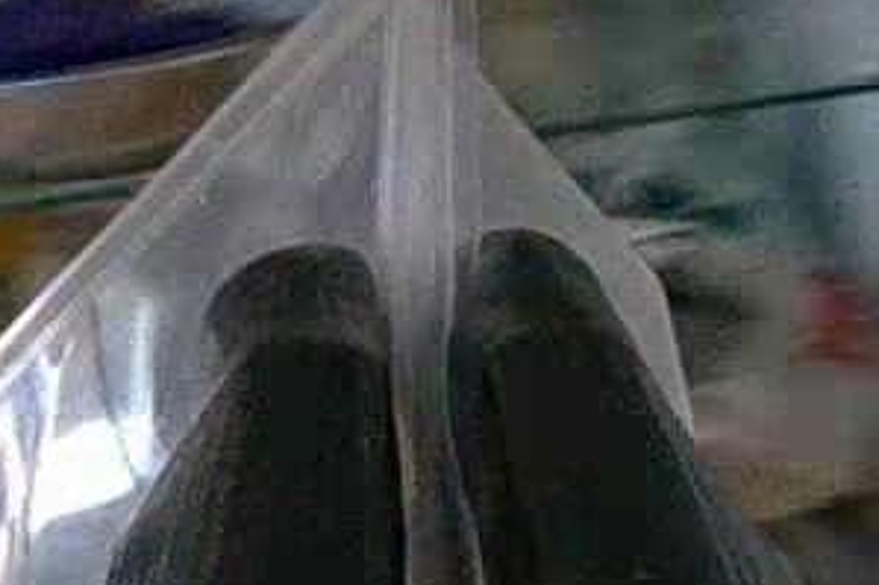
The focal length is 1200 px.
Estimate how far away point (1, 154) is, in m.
0.22
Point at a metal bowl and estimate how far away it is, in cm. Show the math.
Position in the image: (98, 121)
Endpoints: (26, 79), (37, 179)
Size in pixels = √((37 - 26)² + (179 - 79)²) = 101 px
True size ≈ 1.9 cm
Distance from the camera = focal length × true size / size in pixels = 1200 × 1.9 / 101 = 22.6 cm
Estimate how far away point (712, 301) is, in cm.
32.7
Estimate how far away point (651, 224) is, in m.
0.34
